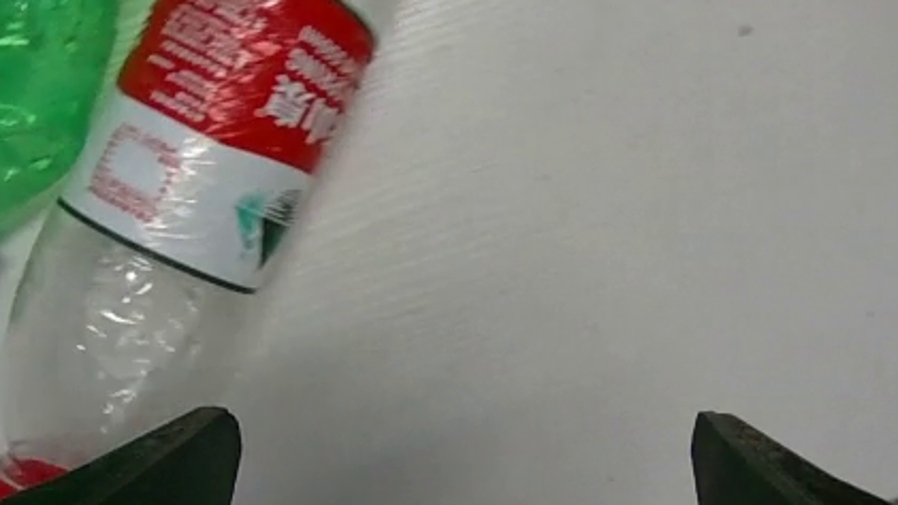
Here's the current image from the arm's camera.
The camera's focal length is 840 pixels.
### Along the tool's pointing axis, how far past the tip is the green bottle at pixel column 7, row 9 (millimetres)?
approximately 127 millimeters

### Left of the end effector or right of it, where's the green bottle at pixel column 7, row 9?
left

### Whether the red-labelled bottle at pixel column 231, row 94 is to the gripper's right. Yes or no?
no

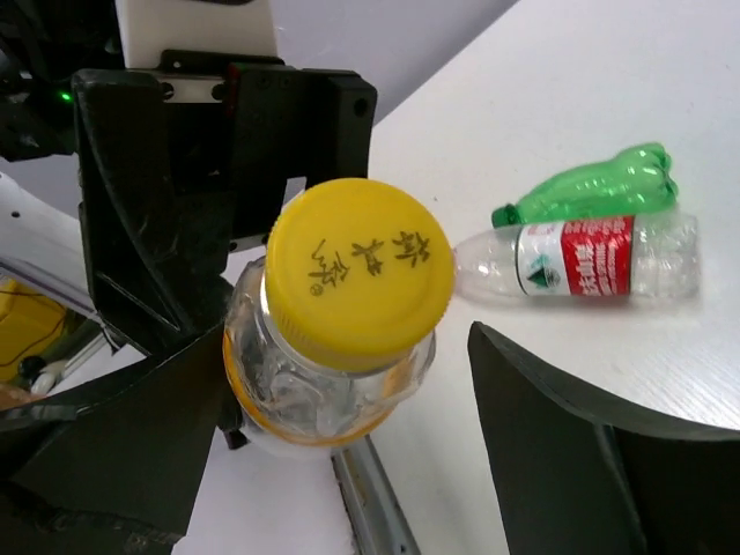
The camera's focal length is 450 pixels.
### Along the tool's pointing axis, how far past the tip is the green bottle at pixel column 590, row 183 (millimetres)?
approximately 235 millimeters

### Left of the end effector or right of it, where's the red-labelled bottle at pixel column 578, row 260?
right

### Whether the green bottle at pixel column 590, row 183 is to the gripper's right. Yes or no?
yes

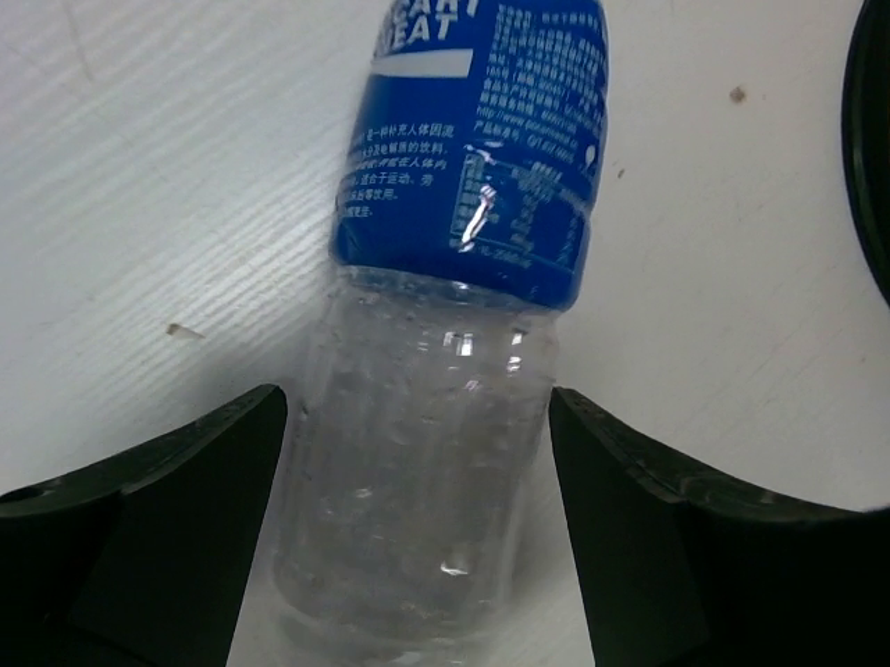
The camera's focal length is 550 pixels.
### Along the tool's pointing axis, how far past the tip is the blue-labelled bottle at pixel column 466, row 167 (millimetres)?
approximately 16 millimeters

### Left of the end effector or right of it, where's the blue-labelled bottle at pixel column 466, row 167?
right

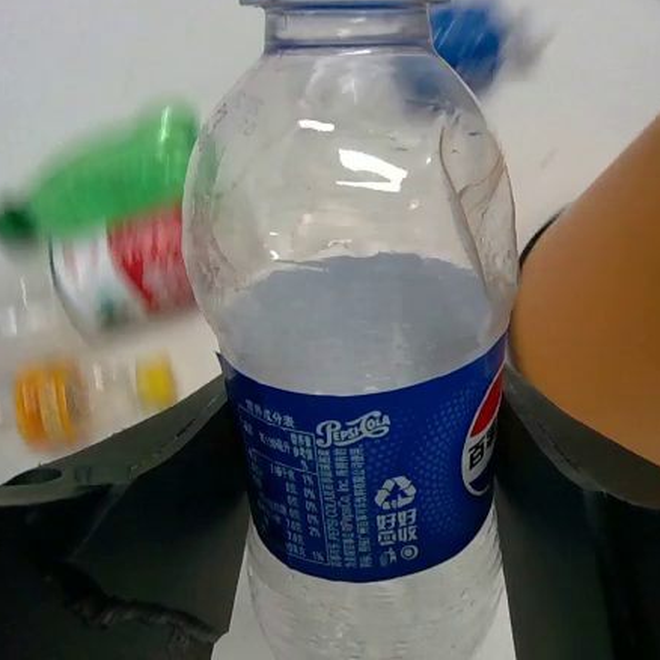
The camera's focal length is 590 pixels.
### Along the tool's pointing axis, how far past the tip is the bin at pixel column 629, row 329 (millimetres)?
approximately 85 millimeters

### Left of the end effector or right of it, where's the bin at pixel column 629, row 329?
right

